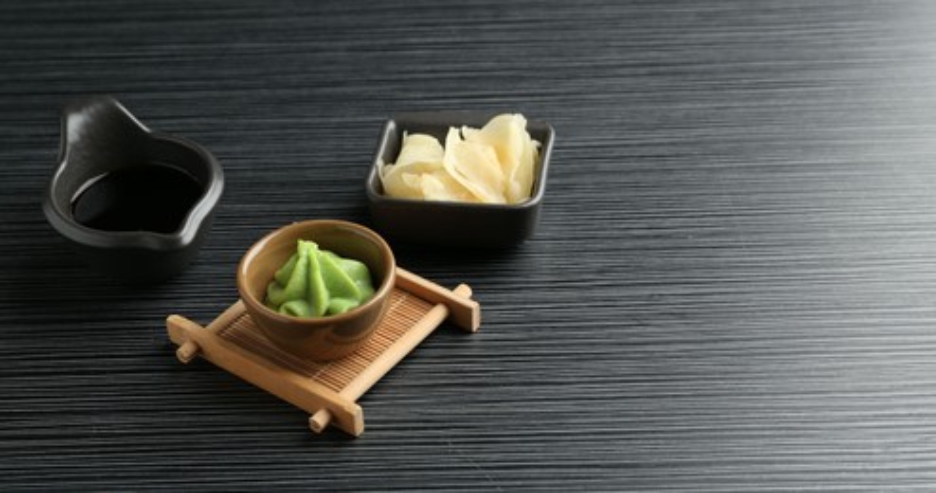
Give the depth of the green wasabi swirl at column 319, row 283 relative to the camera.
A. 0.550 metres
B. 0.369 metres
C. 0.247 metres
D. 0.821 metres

D.

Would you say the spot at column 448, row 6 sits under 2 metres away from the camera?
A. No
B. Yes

B.

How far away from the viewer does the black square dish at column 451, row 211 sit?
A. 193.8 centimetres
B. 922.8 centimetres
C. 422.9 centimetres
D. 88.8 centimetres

D.

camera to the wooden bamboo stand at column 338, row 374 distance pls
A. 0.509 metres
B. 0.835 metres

B.

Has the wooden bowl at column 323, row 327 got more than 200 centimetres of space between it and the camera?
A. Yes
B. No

B.

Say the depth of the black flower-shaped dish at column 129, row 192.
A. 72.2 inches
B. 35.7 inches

B.

